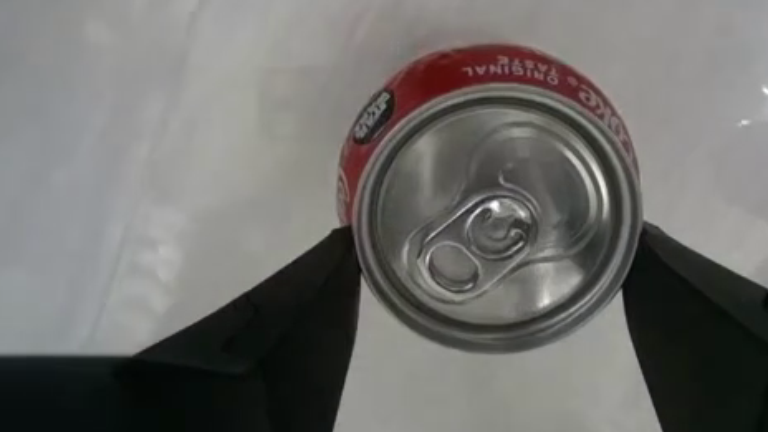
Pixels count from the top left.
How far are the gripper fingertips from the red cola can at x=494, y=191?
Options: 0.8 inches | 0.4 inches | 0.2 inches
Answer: 0.8 inches
